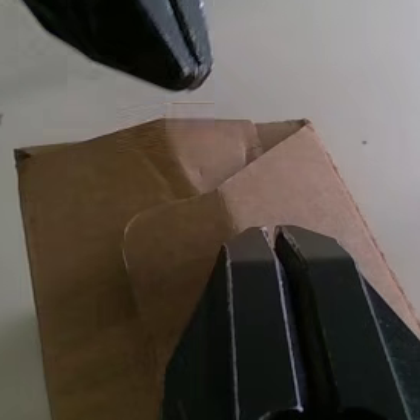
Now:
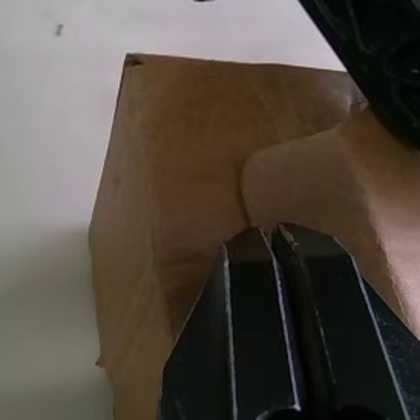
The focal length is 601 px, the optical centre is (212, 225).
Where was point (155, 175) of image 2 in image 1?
[47, 263]
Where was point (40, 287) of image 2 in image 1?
out of view
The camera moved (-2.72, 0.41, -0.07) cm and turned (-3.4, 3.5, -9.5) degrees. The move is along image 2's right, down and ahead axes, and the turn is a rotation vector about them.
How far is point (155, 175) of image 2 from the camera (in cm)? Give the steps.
Match in image 1: (47, 263)
Lens distortion: small
With the camera's turn undone = (47, 263) rotated by (3.4, -3.5, 9.5) degrees = (6, 196)
Parallax in x = 6 - 155 = -149 px
Pixels from centre = 6 - 212 = -206 px
Depth = (focal length * move right - pixels from centre * move ahead) / parallax = (601 * (-2.72) - (-206) * (-0.07)) / (-149) = (-1634.72 - 14.42) / (-149) = -1649.14 / (-149) = 11.1 cm
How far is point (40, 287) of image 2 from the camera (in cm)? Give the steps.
Match in image 1: out of view, so can't triangulate
Estimated depth: about 14.9 cm
